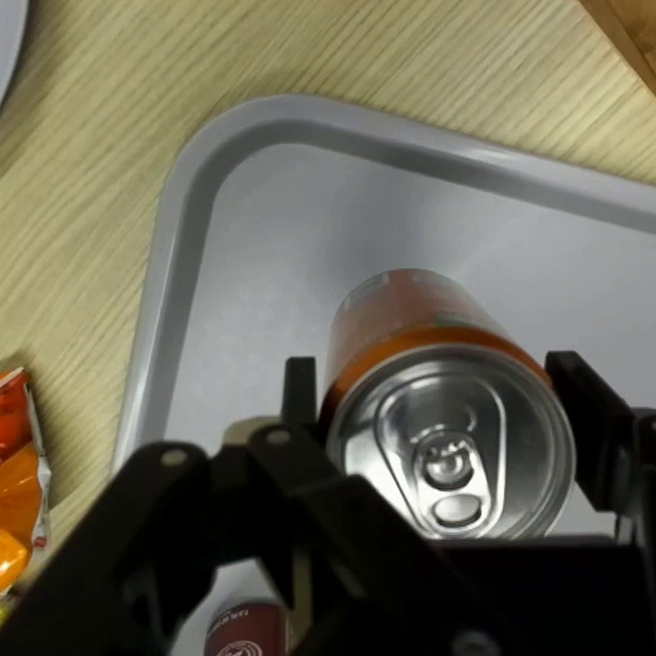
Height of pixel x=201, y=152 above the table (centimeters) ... 2
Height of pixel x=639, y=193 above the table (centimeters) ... 2
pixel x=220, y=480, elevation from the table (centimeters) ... 19
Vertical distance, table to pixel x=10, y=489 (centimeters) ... 4
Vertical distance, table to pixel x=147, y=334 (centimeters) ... 2
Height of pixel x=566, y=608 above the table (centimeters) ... 23
